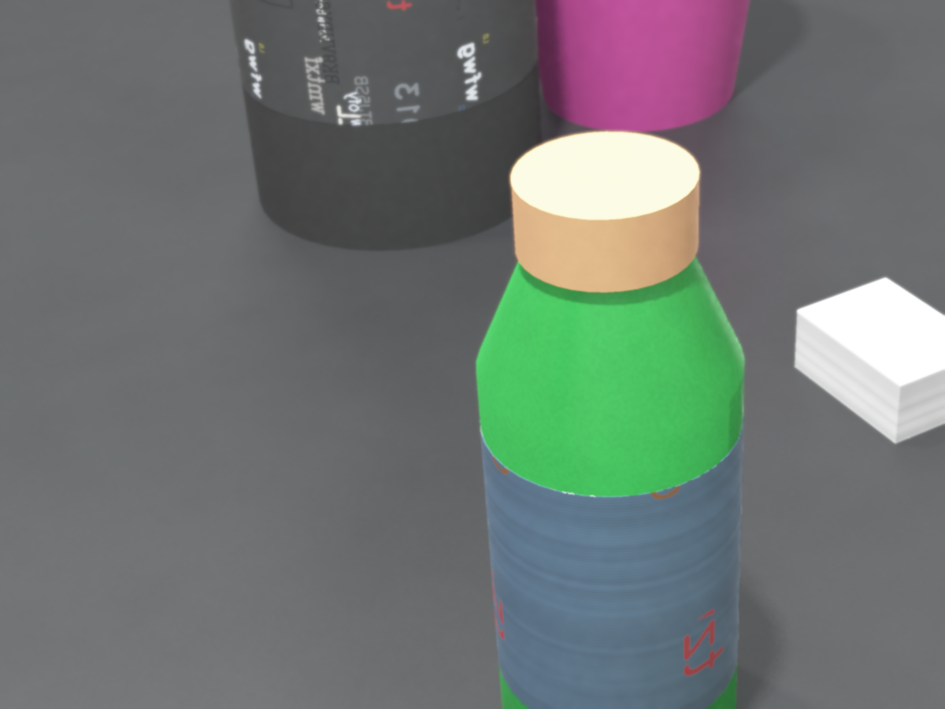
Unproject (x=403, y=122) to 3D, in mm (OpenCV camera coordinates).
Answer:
(-19, -64, 476)

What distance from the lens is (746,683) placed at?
344 mm

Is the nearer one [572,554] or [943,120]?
[572,554]

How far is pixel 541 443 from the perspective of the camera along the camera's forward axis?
283mm

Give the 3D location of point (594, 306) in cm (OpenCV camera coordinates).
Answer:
(1.9, -0.8, 27.4)

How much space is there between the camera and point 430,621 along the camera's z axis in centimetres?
36.5

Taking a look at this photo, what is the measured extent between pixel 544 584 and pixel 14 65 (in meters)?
0.402

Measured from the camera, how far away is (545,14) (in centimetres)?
54.0

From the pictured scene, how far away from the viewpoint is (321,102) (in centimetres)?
47.6

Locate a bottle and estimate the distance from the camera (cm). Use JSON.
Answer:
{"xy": [612, 438], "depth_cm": 27.8}

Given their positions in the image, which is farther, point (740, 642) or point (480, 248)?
point (480, 248)

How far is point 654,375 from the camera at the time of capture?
277 mm

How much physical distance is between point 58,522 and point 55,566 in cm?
1.6

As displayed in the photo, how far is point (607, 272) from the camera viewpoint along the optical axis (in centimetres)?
27.0

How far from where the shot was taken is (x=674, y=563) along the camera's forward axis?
0.294 m

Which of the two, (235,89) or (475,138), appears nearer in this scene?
(475,138)

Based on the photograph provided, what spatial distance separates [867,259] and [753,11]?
0.179 m
